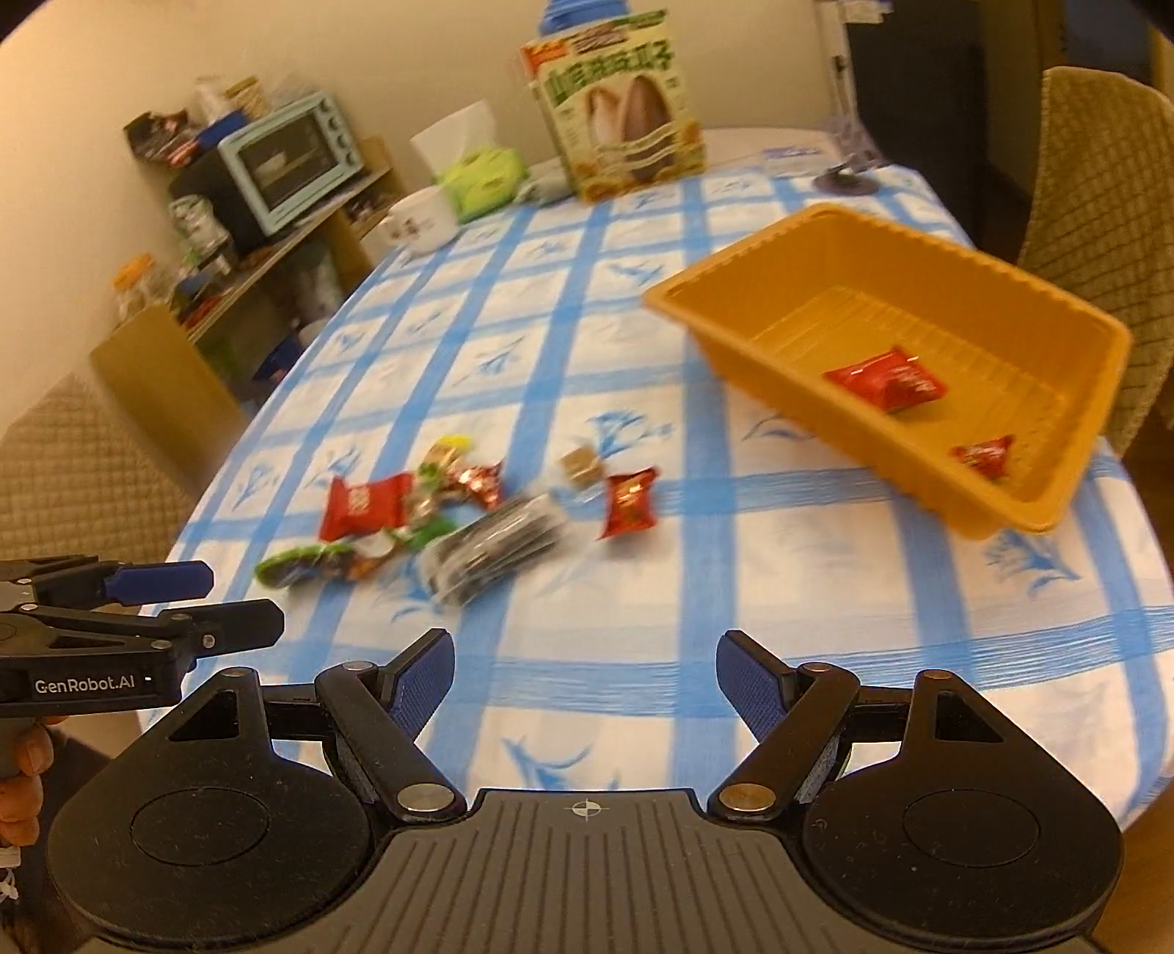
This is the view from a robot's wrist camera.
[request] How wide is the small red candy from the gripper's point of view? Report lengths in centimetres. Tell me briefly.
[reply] For the small red candy, the width is 2.6 centimetres.
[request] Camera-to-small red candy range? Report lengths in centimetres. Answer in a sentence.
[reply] The camera's distance to the small red candy comes out to 29.3 centimetres.
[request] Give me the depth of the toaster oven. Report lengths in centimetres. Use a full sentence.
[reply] From the lens, the toaster oven is about 106.3 centimetres away.
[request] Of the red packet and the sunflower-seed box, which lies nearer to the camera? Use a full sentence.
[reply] Of the red packet and the sunflower-seed box, the shallower in depth is the red packet.
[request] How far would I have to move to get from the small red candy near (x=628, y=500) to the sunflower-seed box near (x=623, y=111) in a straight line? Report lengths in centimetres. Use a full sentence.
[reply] The 3D distance between the small red candy and the sunflower-seed box comes to 56.8 centimetres.
